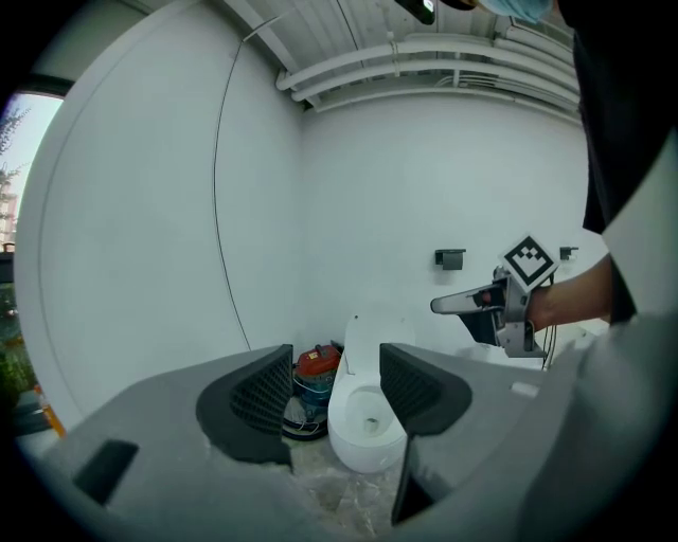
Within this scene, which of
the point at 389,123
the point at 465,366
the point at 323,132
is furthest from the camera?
the point at 323,132

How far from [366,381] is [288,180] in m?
1.451

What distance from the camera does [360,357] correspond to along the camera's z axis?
2.676ft

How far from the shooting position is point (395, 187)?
1058 mm

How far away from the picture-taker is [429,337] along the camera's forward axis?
1017 millimetres

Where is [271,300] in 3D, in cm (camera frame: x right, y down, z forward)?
(-43.3, 20.7, 98.2)

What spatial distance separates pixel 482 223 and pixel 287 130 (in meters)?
1.690

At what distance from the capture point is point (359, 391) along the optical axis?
722 millimetres

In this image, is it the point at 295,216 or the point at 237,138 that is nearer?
the point at 237,138

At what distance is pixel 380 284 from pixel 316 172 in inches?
42.91

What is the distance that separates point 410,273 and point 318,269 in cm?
70.8

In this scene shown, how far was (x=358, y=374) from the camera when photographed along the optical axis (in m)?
0.766

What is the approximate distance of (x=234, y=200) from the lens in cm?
71.8

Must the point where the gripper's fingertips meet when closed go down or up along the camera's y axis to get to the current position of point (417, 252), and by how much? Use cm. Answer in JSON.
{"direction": "up", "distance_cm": 16.2}

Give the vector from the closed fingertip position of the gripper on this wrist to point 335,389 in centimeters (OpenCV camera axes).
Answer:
(-2.4, 54.2, 56.7)

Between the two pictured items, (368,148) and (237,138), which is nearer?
(237,138)

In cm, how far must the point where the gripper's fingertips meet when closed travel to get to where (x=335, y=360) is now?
102.4

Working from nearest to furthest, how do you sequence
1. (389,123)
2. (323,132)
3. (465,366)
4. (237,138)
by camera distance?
(465,366) < (237,138) < (389,123) < (323,132)

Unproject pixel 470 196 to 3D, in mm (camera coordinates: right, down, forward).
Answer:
(926, -505, 879)

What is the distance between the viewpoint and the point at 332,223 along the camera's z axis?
4.064ft

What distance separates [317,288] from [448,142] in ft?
5.151

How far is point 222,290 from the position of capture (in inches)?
26.19

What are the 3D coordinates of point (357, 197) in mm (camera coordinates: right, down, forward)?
(144, -542, 1159)

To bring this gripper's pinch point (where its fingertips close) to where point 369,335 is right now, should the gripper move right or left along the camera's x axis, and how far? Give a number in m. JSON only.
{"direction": "right", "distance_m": 0.159}

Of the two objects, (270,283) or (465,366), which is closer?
(465,366)

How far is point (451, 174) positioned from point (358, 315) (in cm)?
117.4

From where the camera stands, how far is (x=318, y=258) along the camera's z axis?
1293 millimetres
